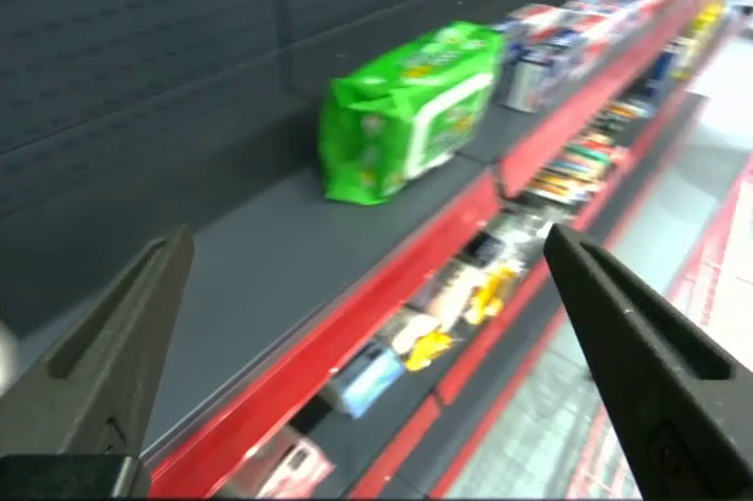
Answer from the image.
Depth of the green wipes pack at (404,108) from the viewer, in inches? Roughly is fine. Roughly 14 in from the viewpoint.
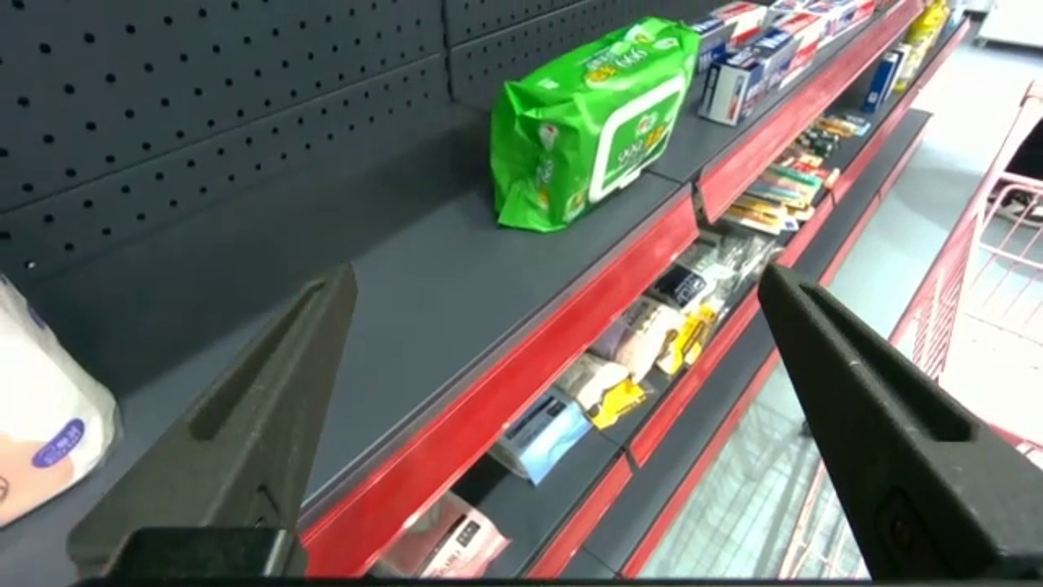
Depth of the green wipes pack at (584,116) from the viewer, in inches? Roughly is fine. Roughly 14 in from the viewpoint.
